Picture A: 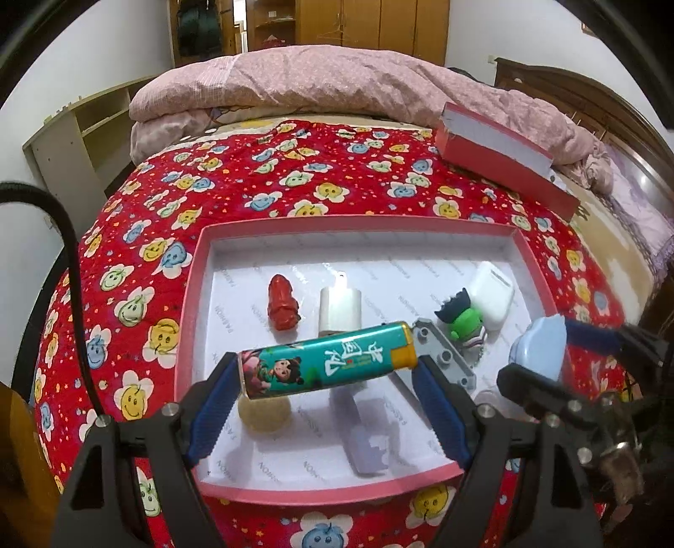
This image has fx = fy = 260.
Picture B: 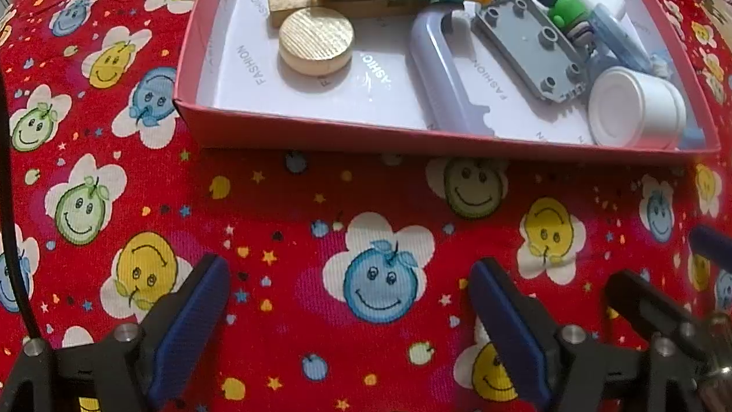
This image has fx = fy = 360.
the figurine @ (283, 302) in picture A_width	1.9 cm
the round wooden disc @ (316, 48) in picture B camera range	13.3 cm
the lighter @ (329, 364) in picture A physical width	2.2 cm
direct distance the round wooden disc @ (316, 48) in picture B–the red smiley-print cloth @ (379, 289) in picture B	9.2 cm
